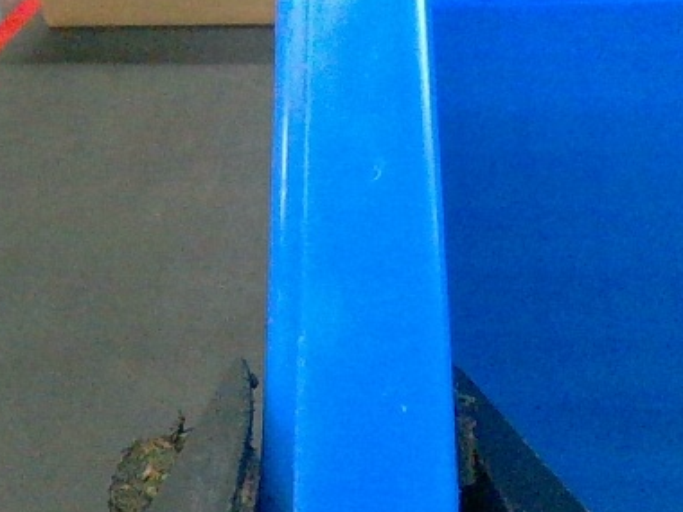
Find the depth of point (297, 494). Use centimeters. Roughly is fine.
7 centimeters

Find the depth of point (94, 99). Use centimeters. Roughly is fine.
83 centimeters

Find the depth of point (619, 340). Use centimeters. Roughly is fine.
24 centimeters

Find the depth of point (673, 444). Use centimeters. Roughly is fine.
23 centimeters

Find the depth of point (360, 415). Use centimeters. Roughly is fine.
7 centimeters

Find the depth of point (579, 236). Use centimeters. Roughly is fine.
26 centimeters

